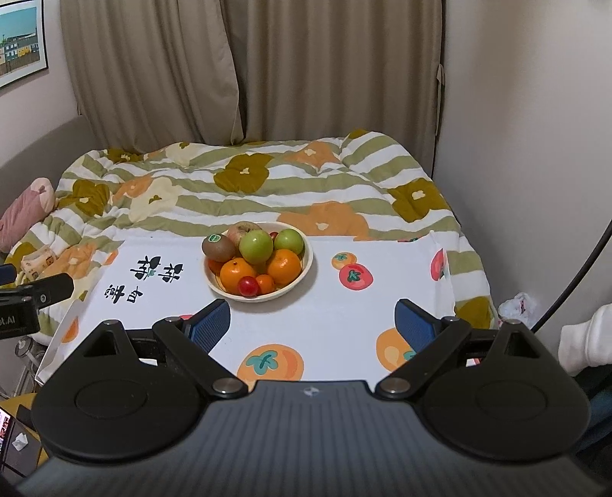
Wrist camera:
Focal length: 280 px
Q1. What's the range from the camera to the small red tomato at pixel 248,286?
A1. The small red tomato at pixel 248,286 has a depth from the camera of 421 mm.

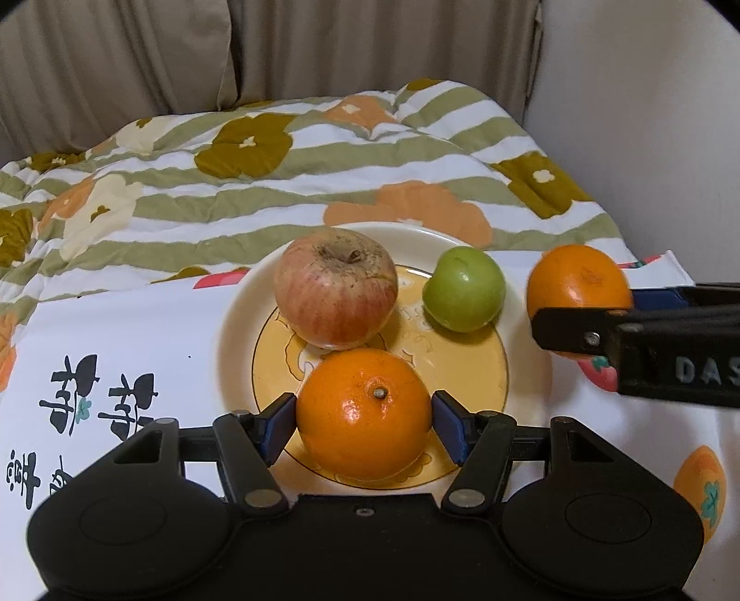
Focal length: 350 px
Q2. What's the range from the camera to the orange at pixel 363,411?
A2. The orange at pixel 363,411 has a depth from the camera of 128 mm.

